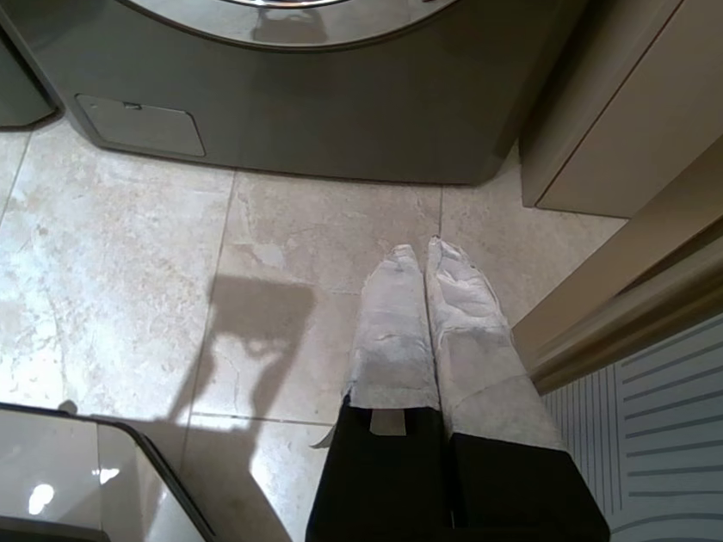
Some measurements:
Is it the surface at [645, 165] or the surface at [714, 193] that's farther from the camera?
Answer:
The surface at [645, 165]
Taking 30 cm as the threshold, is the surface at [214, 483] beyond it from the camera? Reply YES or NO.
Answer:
YES
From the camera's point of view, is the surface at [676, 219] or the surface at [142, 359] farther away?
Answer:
The surface at [142, 359]
